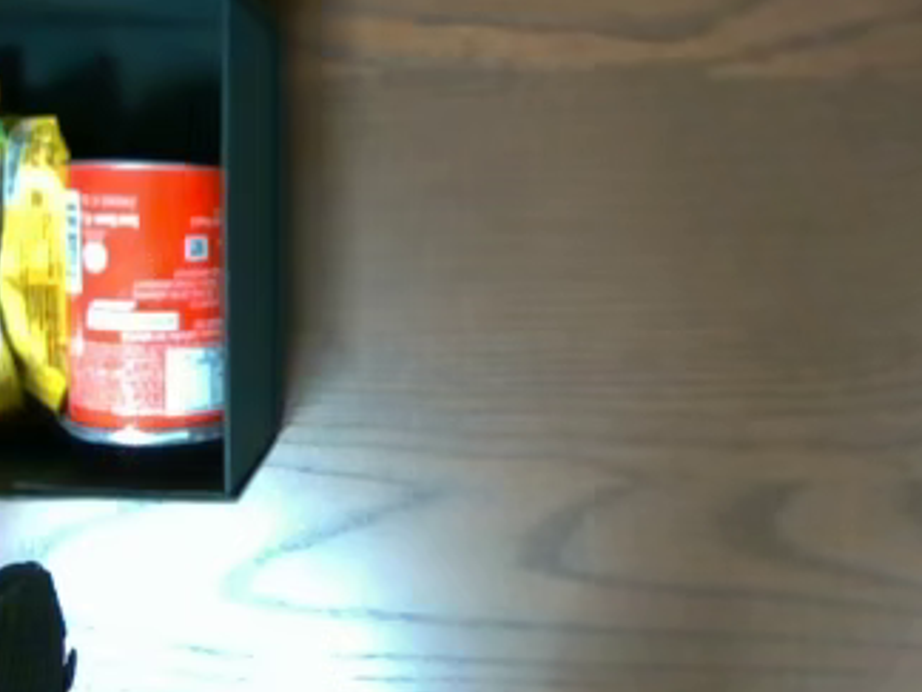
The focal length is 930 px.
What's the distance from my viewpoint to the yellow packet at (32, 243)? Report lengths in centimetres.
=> 35 centimetres
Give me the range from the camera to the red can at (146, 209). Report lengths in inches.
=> 13 inches
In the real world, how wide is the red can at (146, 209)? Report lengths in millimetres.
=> 53 millimetres
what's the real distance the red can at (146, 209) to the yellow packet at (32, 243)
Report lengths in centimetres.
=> 6 centimetres
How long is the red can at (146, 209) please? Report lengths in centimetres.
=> 10 centimetres
